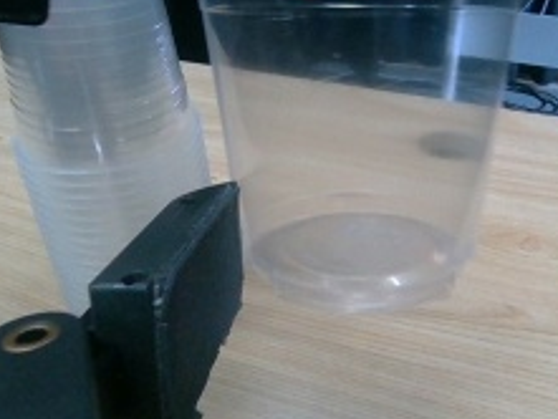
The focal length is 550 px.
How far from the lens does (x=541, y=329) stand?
9.60 inches

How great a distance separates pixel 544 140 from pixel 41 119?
348 millimetres

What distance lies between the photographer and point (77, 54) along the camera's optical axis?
188 mm

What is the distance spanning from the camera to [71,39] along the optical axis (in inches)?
7.31

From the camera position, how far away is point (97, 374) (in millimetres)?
68

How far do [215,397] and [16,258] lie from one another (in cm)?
15.0

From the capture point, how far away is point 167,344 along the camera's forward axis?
7.3 cm

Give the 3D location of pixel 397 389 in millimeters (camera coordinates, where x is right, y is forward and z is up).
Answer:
(49, 224, -75)

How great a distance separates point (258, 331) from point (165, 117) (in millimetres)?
107

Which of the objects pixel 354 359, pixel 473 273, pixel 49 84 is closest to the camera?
pixel 49 84

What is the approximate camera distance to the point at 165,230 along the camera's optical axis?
86mm

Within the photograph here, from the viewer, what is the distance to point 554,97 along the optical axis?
6.249ft

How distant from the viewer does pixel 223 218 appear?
9.5cm

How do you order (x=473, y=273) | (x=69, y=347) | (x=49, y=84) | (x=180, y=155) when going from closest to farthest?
(x=69, y=347)
(x=49, y=84)
(x=180, y=155)
(x=473, y=273)

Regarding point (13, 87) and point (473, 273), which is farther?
point (473, 273)

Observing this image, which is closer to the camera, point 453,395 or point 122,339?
point 122,339

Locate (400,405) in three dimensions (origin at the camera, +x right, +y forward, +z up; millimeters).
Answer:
(49, 217, -79)

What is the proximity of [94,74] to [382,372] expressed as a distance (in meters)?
0.16

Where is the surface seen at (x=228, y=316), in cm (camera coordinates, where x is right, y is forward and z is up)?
(-0.8, 9.9, -1.9)

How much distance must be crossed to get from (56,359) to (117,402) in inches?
0.51

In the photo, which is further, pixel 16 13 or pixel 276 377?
pixel 276 377

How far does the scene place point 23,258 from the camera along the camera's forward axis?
31.4 cm

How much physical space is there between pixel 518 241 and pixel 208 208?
25.5cm
